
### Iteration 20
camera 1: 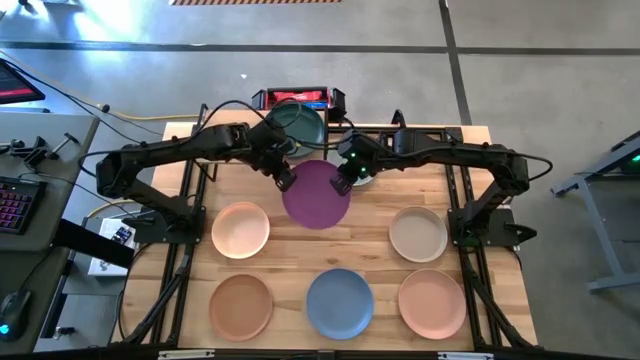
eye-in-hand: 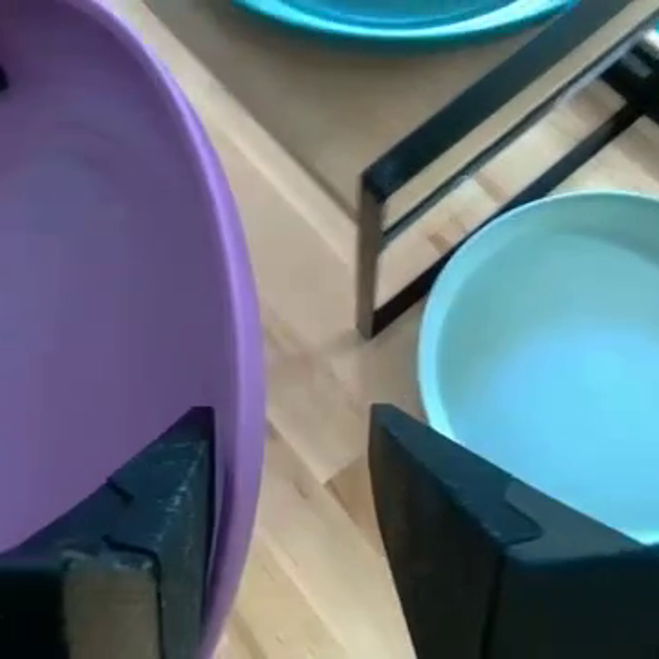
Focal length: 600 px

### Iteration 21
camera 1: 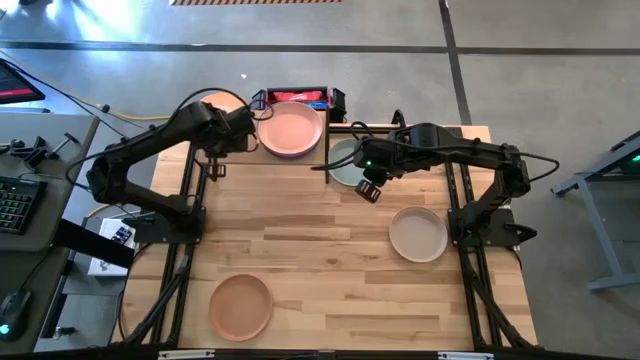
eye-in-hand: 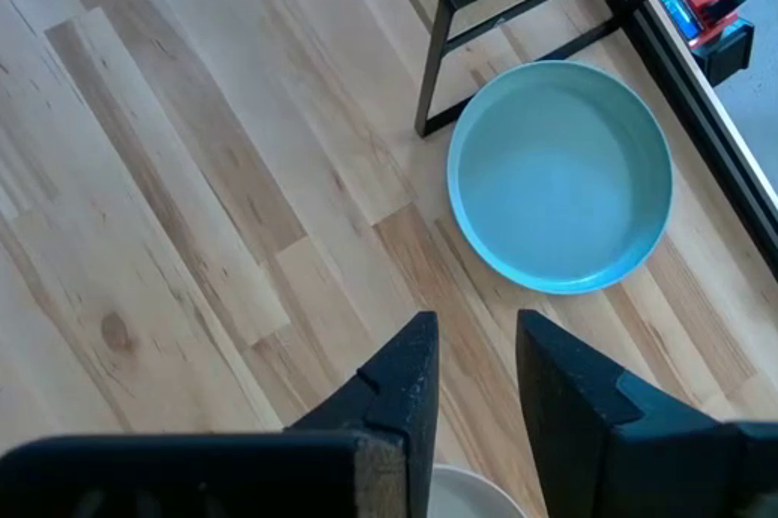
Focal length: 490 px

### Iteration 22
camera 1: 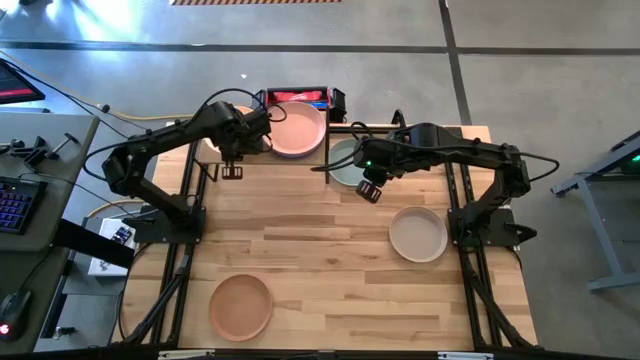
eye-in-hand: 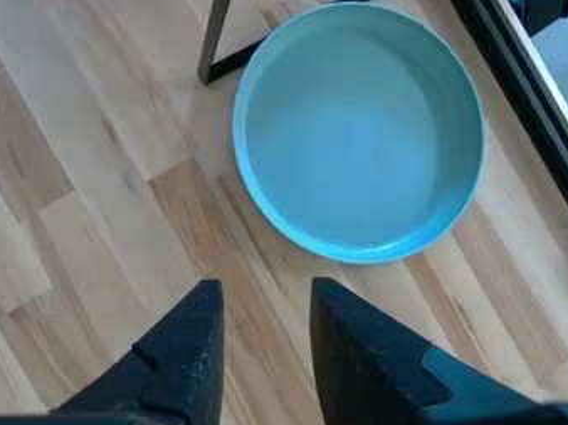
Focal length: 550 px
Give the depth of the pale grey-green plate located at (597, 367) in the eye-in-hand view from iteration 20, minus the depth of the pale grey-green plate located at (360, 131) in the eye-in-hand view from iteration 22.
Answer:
-0.093 m
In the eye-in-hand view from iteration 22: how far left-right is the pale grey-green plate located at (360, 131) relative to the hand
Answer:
right: 0.093 m
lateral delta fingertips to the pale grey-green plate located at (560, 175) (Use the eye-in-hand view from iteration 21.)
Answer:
right: 0.093 m
